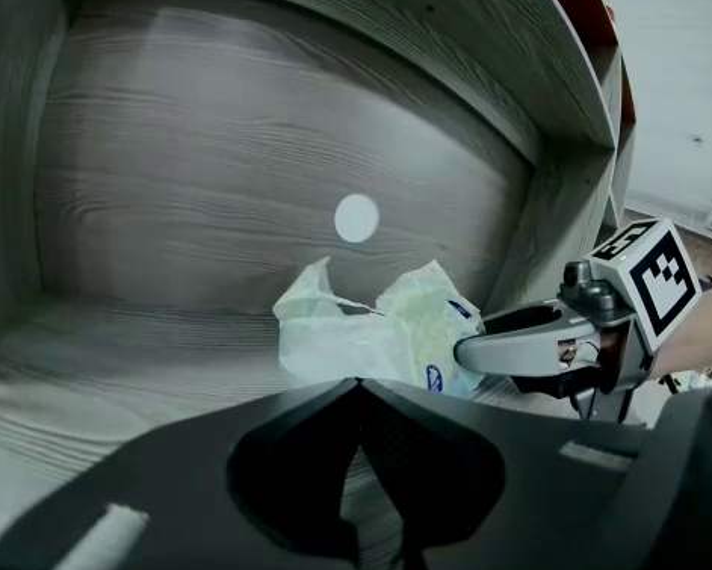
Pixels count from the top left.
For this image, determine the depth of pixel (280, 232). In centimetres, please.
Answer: Pixel (280, 232) sits about 19.4 centimetres away.
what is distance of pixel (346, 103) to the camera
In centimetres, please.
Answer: Maybe 16.5 centimetres.
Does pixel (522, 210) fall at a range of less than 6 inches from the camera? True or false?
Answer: false
